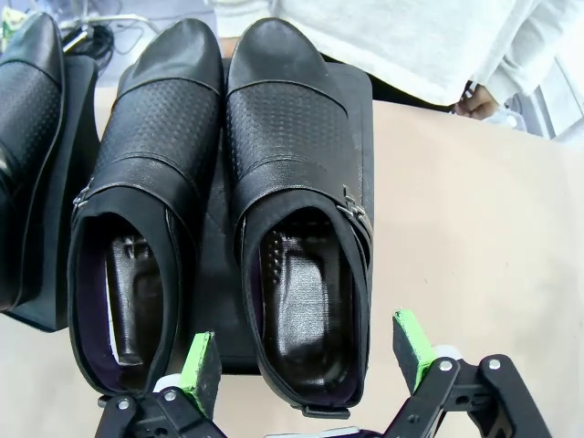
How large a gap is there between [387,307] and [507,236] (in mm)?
195

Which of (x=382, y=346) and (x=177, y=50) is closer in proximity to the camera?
(x=177, y=50)

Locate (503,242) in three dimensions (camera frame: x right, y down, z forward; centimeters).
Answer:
(26.7, 2.6, 35.6)

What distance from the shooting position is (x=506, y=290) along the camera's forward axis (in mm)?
344

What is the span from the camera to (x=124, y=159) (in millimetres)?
166

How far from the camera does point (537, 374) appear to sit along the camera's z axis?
0.325 metres

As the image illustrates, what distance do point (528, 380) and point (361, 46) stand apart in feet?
1.594

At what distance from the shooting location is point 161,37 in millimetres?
217

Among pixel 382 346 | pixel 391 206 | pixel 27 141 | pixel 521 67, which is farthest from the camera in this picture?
pixel 521 67

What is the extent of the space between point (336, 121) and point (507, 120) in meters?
1.482

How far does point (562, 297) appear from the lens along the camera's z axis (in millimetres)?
354

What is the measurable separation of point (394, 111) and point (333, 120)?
0.211 metres

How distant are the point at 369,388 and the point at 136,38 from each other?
148.9 centimetres

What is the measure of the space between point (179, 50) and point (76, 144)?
12.1 cm

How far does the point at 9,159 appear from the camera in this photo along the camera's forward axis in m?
0.172

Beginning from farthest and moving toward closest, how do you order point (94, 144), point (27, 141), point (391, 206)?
1. point (391, 206)
2. point (94, 144)
3. point (27, 141)

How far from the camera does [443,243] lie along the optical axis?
0.345 m

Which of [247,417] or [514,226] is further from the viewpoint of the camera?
[514,226]

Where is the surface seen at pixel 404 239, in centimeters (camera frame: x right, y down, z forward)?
(12.2, 1.9, 34.0)

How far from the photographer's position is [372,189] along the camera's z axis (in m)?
0.248

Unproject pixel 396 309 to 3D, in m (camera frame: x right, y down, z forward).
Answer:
(0.109, 0.092, 0.322)

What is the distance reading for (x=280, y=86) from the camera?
20.1cm

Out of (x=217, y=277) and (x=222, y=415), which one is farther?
(x=222, y=415)
